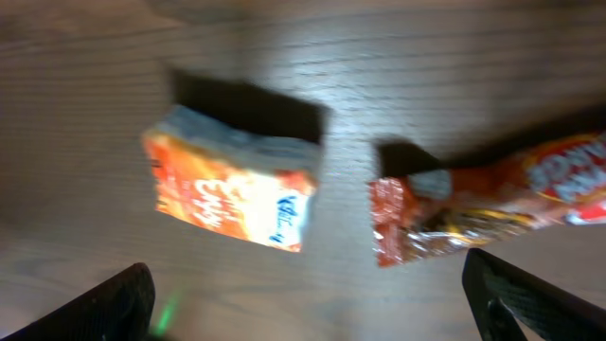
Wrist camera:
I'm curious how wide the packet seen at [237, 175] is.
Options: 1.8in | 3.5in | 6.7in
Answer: 1.8in
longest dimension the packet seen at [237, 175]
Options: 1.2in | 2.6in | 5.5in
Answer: 2.6in
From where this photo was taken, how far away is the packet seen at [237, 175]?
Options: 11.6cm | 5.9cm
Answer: 11.6cm
